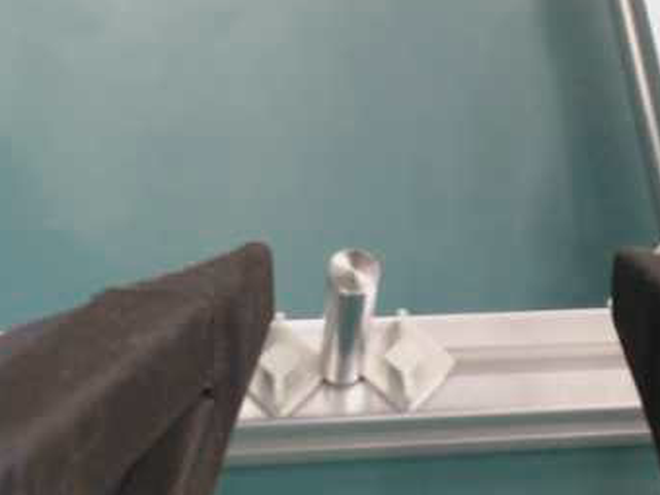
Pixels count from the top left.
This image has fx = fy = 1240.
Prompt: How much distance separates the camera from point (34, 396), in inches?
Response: roughly 3.9 inches

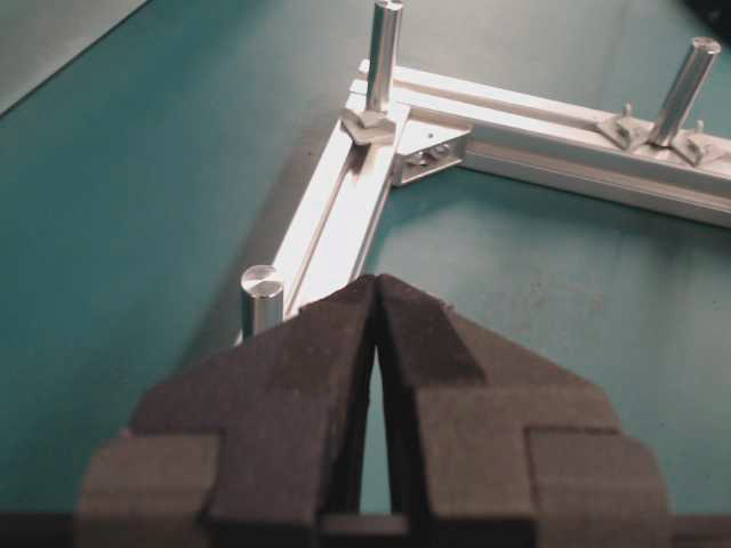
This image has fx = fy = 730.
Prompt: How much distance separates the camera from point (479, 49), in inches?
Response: roughly 17.5 inches

